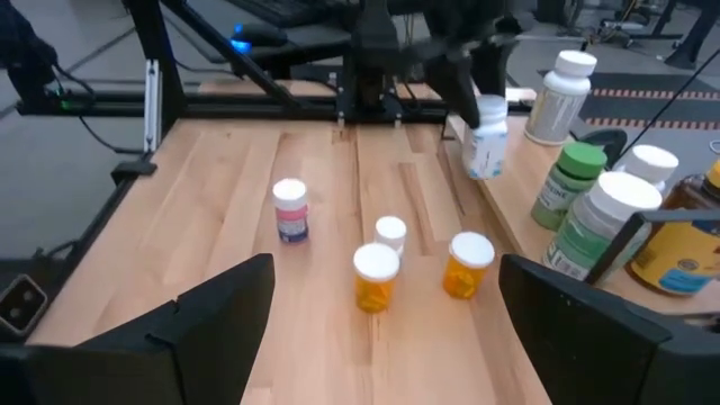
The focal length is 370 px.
**Question:** A guess about which side of the small white bottle @ (x=650, y=162) the white-capped orange medicine bottle @ (x=470, y=258) is on turned out correct. Which side was guessed, right or left?
A. right
B. left
**Answer:** B. left

**Question:** If a laser pointer's dot moved from the small white bottle @ (x=650, y=162) to the white-capped orange medicine bottle @ (x=470, y=258) on a screen displaying this picture, would it travel left or right?
A. left
B. right
**Answer:** A. left

**Question:** If a waterline drawn on the image rose steadily from its bottom edge, which of the white-capped orange medicine bottle @ (x=470, y=258) or the green bottle @ (x=576, y=170) would it reach first?
A. the green bottle
B. the white-capped orange medicine bottle
**Answer:** B. the white-capped orange medicine bottle

**Question:** Sweeping your gaze up the frame from its lower edge, which would you notice first, the white-capped orange medicine bottle @ (x=470, y=258) or the green bottle @ (x=576, y=170)?
A. the white-capped orange medicine bottle
B. the green bottle
**Answer:** A. the white-capped orange medicine bottle

